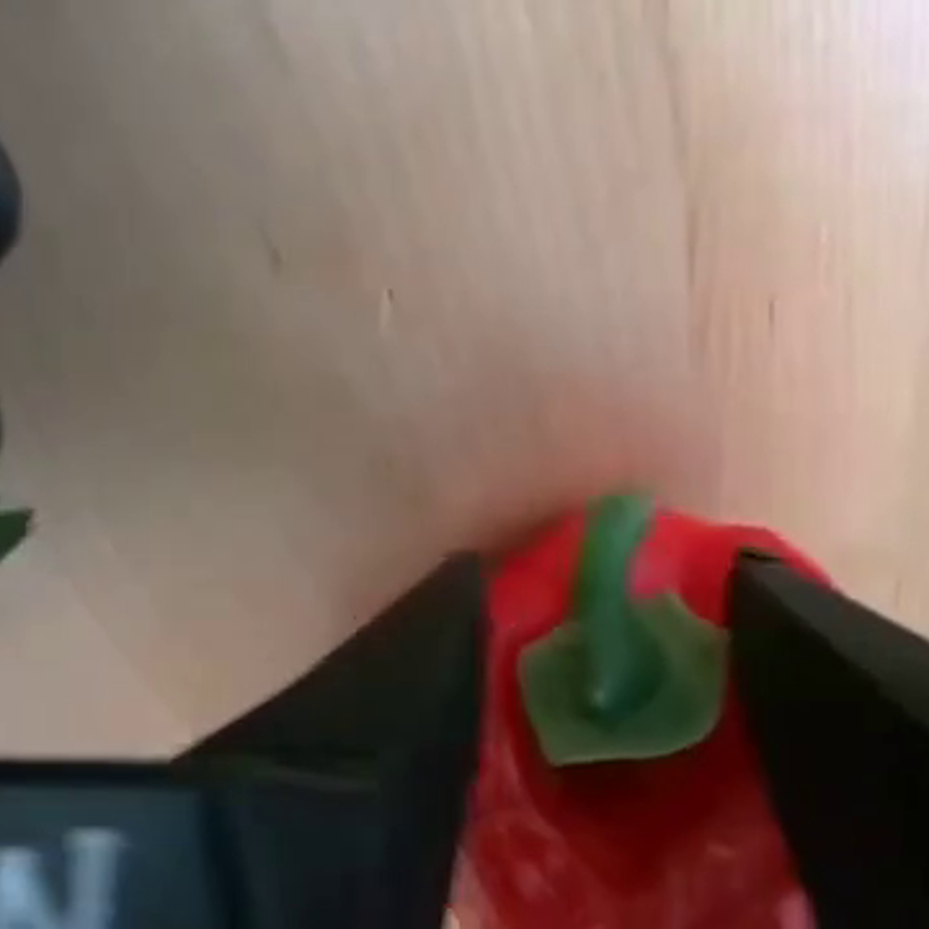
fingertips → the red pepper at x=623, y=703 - 0.6 inches
